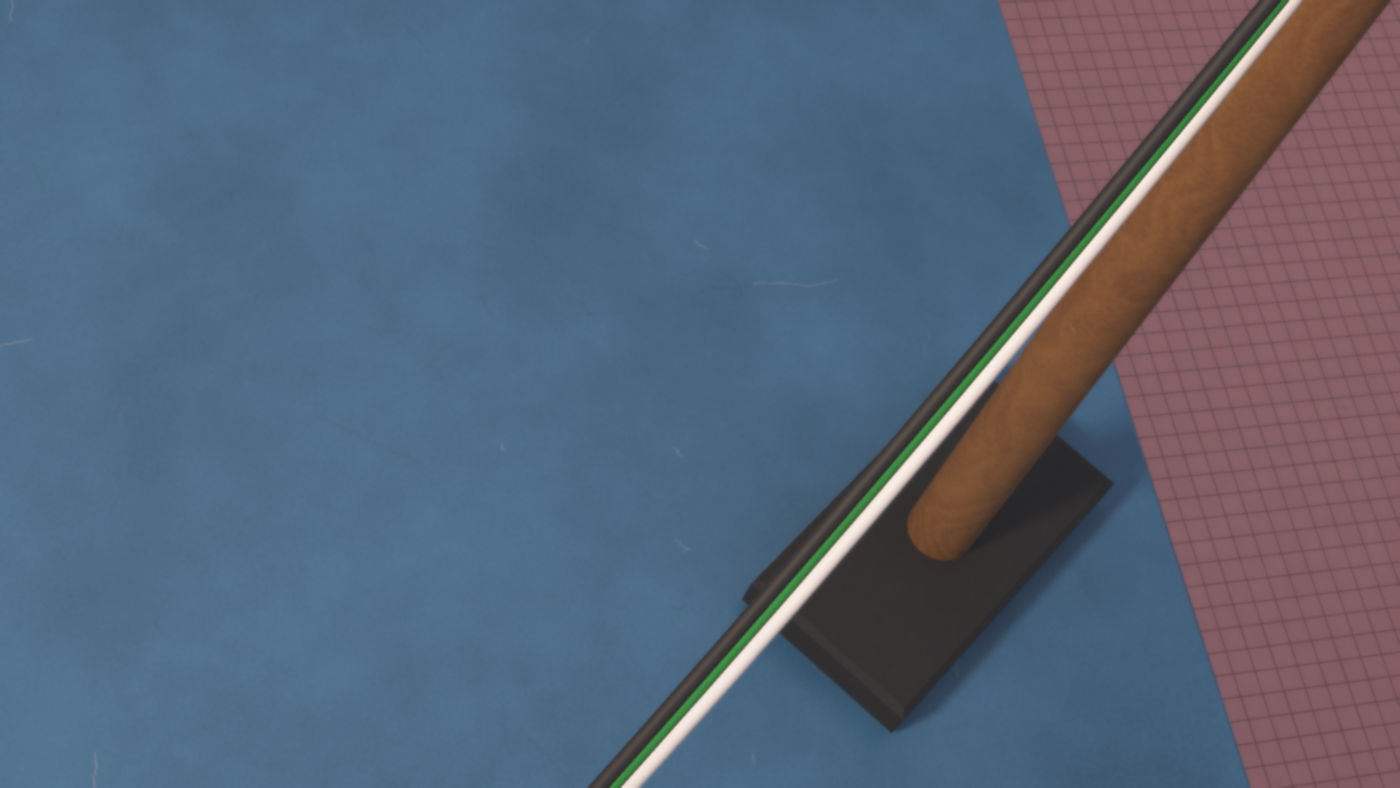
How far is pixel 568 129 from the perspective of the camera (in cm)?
76.1

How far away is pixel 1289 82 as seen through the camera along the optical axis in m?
0.500

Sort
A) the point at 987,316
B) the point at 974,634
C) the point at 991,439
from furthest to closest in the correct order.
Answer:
the point at 987,316 > the point at 974,634 > the point at 991,439

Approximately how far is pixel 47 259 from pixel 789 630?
0.772 feet

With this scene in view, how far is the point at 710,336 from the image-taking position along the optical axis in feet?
2.420

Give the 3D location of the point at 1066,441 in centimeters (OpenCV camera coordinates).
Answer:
(11.2, 1.4, 74.9)

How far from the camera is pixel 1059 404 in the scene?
620 millimetres

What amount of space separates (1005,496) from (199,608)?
0.220 meters

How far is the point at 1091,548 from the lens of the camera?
28.85 inches

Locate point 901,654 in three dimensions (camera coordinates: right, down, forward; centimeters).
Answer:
(5.6, 7.3, 68.5)

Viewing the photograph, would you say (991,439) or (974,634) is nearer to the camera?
(991,439)

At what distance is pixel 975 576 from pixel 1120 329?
0.135 m

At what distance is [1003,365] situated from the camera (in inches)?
18.39

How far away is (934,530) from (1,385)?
0.262 m

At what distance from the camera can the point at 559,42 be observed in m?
0.776

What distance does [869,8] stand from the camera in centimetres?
81.2

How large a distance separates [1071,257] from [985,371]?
0.044 meters

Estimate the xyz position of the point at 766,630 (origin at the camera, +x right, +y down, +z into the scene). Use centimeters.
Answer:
(1.3, 4.6, 48.1)

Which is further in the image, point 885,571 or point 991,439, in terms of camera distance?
point 885,571

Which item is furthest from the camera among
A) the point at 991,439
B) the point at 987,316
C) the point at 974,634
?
the point at 987,316

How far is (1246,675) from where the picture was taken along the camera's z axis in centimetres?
145.7

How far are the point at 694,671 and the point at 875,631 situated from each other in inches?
10.37

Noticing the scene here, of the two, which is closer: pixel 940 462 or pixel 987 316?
pixel 940 462
